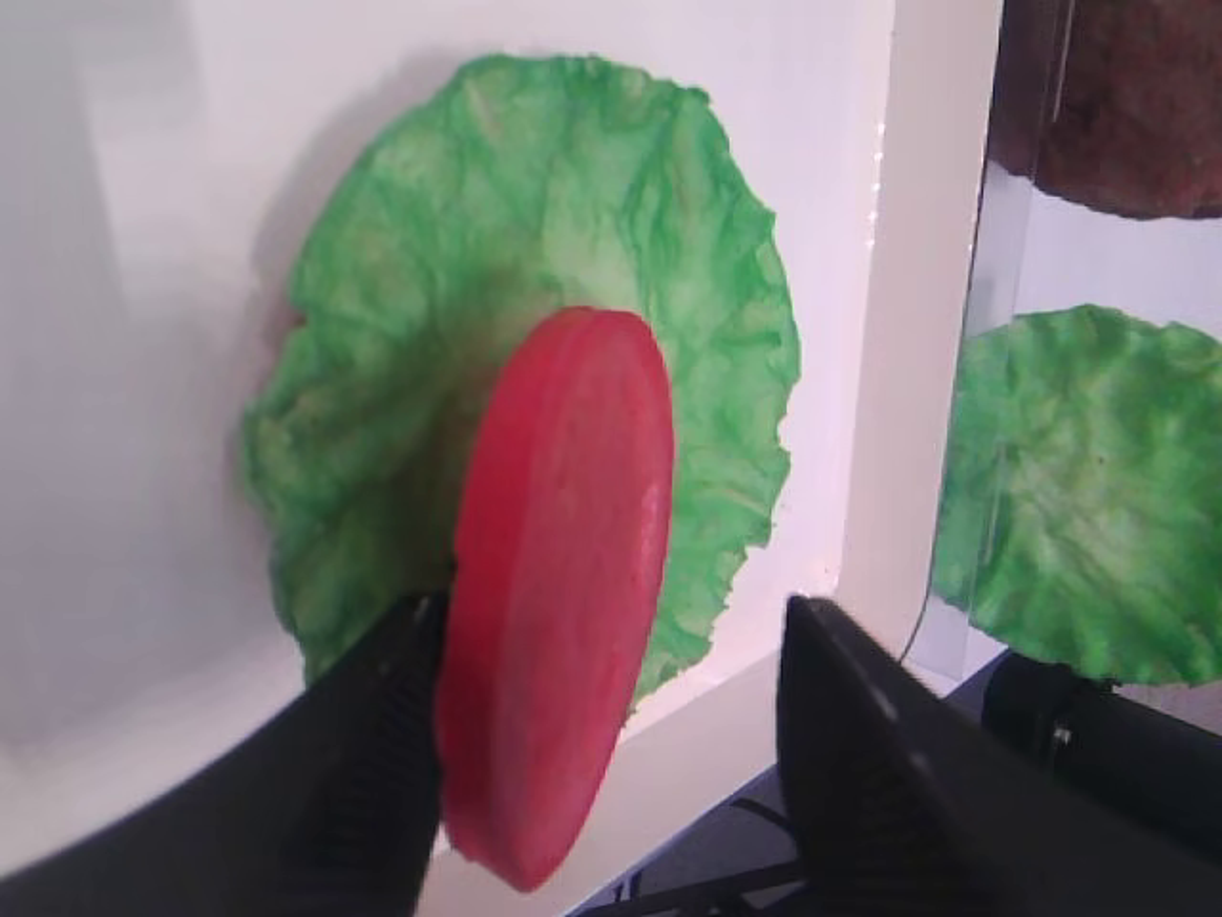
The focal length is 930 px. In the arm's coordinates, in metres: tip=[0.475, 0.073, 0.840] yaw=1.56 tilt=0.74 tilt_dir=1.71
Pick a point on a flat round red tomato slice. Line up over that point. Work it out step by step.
Flat round red tomato slice: at (554, 593)
Spot straight below the gripper: (583, 614)
Error right in the image: about -0.008 m
Error up in the image: about 0.007 m
Image right, in the arm's axes = (cos(yaw), sin(yaw)) = (cos(1.56), sin(1.56)) = (0.011, 1.000)
Image up, in the arm's axes = (-sin(yaw), cos(yaw)) = (-1.000, 0.011)
Move = error right * image right + error up * image up = -0.008 * (0.011, 1.000) + 0.007 * (-1.000, 0.011) = (-0.007, -0.008) m
Target = tip + move = (0.475, 0.073) + (-0.007, -0.008) = (0.468, 0.065) m
Length of the move = sqrt((-0.007)^2 + (-0.008)^2) = 0.011 m
Lined up to begin with (within 0.02 m)? 0.011 < 0.02, so yes
